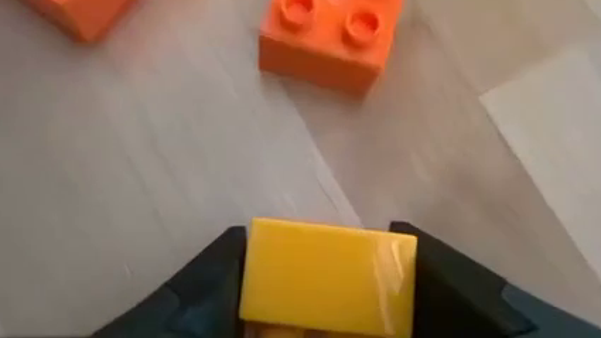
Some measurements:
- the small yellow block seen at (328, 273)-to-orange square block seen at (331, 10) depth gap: 0.028 m
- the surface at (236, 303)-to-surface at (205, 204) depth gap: 0.037 m
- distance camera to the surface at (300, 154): 0.125 m
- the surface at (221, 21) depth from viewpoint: 0.132 m
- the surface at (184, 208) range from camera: 0.119 m
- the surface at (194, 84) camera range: 0.127 m
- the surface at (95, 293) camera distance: 0.112 m
